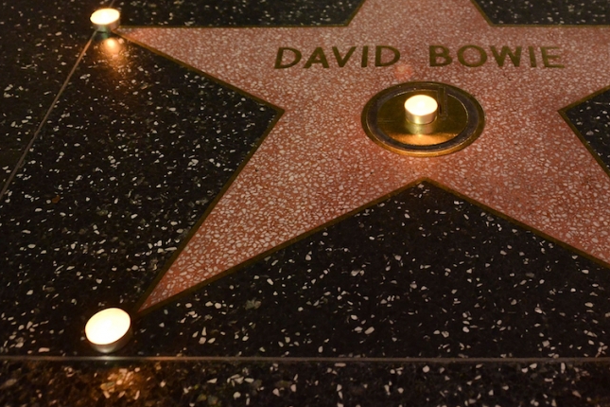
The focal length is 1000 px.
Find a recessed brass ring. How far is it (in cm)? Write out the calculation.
Location: (427, 135)
Endpoints: (361, 120), (484, 120)
Size in pixels = 484 - 361 = 123 px
True size: about 15.5 cm
Distance from the camera = focal length * true size / size in pixels = 1000 * 15.5 / 123 = 126.0 cm
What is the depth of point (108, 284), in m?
1.086
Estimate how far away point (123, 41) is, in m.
1.422
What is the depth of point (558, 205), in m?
1.163
